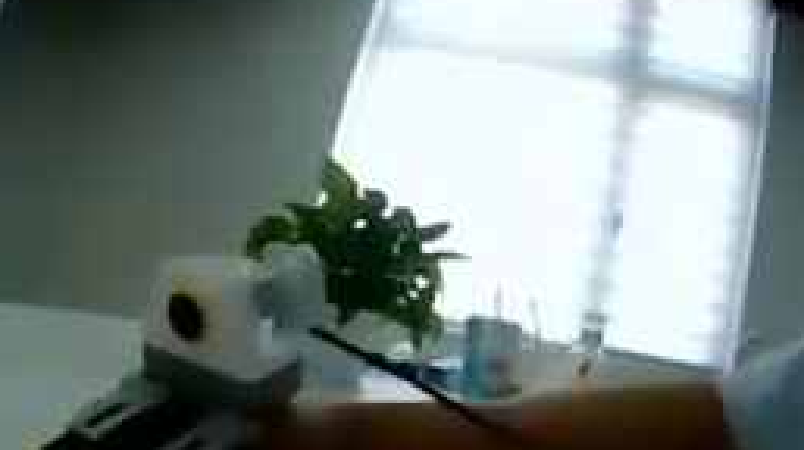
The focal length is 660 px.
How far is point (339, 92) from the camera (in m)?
2.559
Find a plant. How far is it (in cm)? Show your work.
Pixel: (380, 254)
Opposite edges: (283, 210), (437, 295)
Apparent size = sqrt((437 - 283)**2 + (295 - 210)**2) = 176 px
Physical size ~ 29.7 cm
Distance = focal length * physical size / apparent size = 660 * 29.7 / 176 = 111.4 cm
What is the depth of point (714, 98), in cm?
253.2
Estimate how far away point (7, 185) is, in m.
2.525
